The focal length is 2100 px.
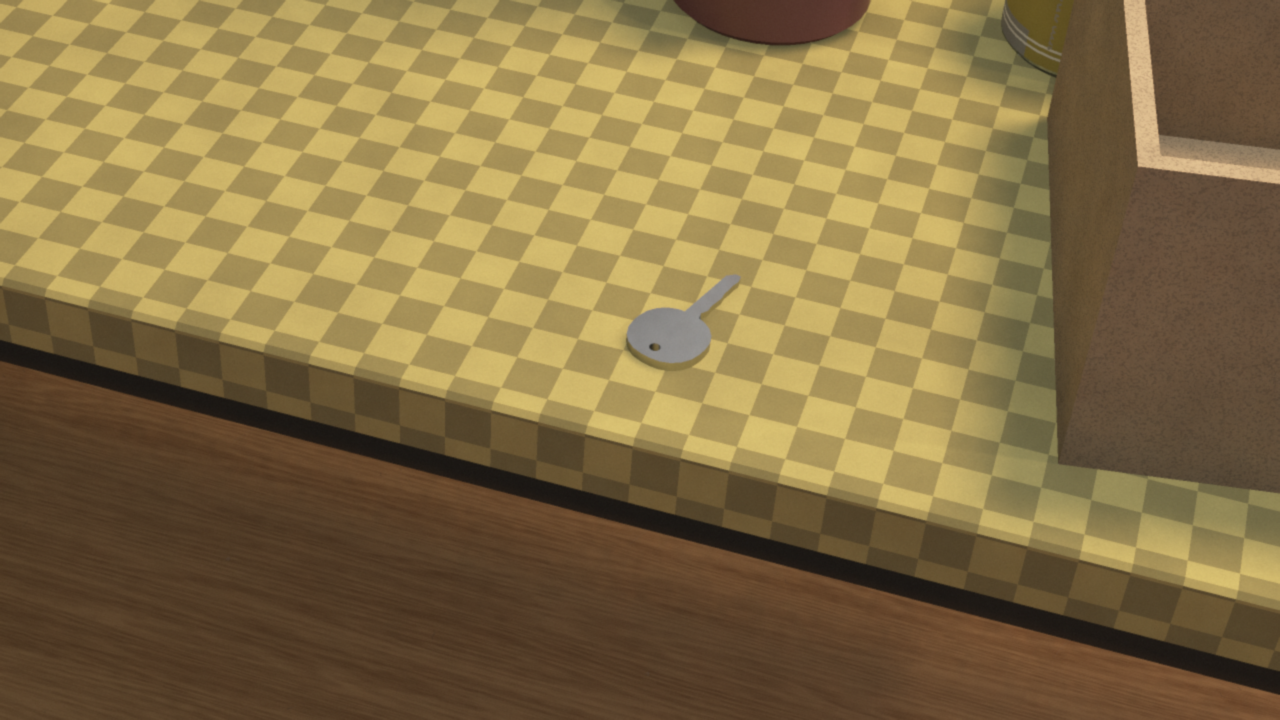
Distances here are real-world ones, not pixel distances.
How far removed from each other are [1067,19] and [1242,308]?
233mm

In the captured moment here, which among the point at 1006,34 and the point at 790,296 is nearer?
the point at 790,296

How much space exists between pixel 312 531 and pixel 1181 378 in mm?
1166

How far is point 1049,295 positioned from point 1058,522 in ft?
0.375

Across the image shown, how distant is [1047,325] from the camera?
2.423 ft

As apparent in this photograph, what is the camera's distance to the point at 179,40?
2.753 feet

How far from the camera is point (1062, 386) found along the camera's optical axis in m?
0.699

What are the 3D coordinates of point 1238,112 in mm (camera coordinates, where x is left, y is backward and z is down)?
(-232, -815, -96)

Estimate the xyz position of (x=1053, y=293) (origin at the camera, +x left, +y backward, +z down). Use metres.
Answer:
(-0.147, -0.750, -0.024)

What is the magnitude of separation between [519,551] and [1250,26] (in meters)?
1.031

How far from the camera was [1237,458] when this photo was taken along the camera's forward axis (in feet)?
2.213

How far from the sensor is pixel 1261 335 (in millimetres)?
641

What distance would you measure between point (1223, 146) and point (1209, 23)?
0.055 meters

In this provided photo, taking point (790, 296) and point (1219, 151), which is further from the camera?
point (1219, 151)

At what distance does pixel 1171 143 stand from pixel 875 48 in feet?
0.416

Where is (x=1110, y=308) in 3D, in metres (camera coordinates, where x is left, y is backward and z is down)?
(-0.143, -0.641, -0.016)

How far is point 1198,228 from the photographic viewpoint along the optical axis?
61.8cm

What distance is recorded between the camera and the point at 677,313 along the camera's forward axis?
72.5cm

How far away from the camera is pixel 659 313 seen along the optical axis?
0.725 metres

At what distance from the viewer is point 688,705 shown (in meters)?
1.615
